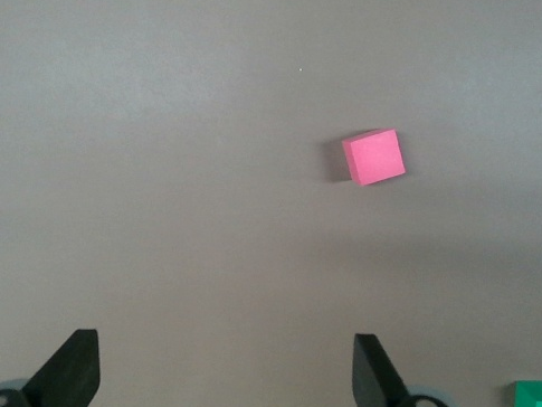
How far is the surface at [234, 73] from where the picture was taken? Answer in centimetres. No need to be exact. about 59 cm
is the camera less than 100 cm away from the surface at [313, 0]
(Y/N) Y
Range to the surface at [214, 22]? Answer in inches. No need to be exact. about 23 in
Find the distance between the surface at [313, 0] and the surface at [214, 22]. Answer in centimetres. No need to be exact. about 14 cm
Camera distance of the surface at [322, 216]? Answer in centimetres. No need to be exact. about 63 cm
